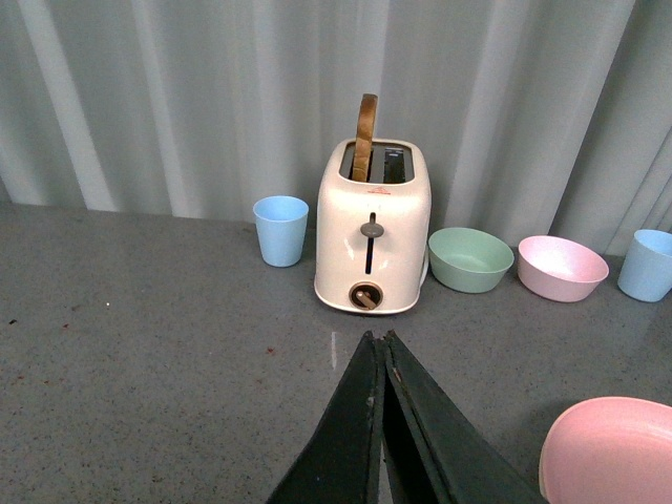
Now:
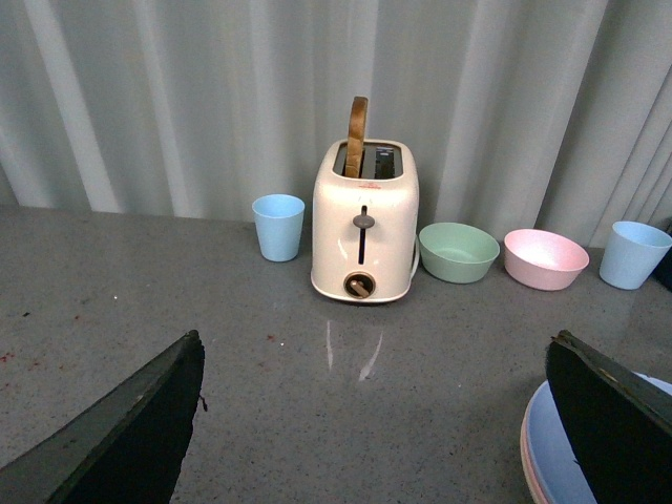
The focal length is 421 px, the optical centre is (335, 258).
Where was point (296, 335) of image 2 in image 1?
[298, 348]
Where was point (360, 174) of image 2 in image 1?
[368, 177]
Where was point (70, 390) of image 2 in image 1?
[55, 407]
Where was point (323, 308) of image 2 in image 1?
[327, 318]
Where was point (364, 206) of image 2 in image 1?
[373, 213]
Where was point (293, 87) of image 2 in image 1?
[298, 83]
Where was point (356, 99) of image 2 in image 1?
[365, 96]
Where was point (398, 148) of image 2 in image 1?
[408, 149]
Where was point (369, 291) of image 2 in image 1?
[375, 302]
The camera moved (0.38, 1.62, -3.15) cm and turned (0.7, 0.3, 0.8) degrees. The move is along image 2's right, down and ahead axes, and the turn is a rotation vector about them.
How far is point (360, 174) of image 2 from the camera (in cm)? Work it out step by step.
In image 1: (368, 177)
Lens distortion: small
Without the rotation = (368, 177) rotated by (-0.7, -0.3, -0.8) degrees = (365, 182)
Shift in y = 182 − 174 = 8 px, too small to triangulate
Estimated depth ≈ 53.0 cm
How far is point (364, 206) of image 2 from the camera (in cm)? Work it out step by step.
In image 1: (373, 213)
Lens distortion: small
Without the rotation = (373, 213) rotated by (-0.7, -0.3, -0.8) degrees = (370, 218)
Shift in y = 218 − 206 = 12 px
Pixels from centre = 218 − 258 = -40 px
Depth = (focal length × move down − pixels from centre × move ahead) / shift = (421 × 1.62 − (-40) × (-3.15)) / 12 = (682.02 − 126) / 12 = 556.02 / 12 = 46.3 cm
